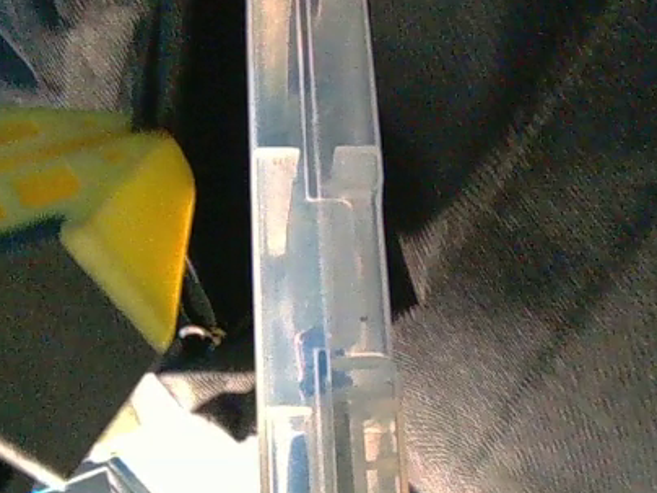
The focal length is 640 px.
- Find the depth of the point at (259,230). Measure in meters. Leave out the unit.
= 0.081
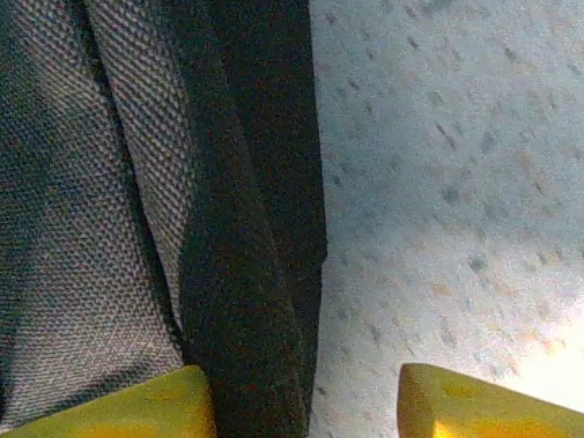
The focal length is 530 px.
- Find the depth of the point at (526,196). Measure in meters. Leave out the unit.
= 0.117
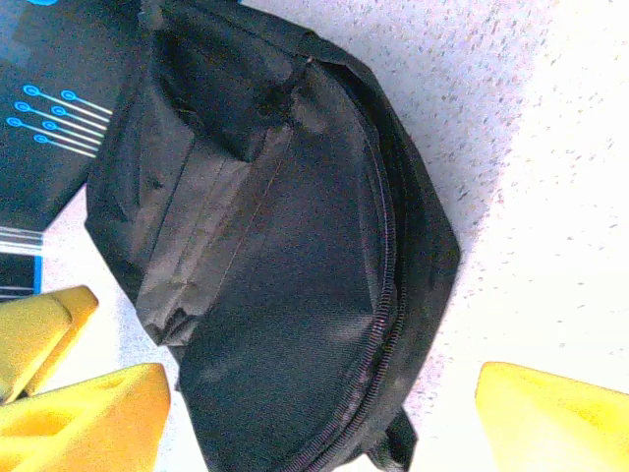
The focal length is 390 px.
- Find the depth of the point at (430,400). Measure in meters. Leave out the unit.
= 0.242
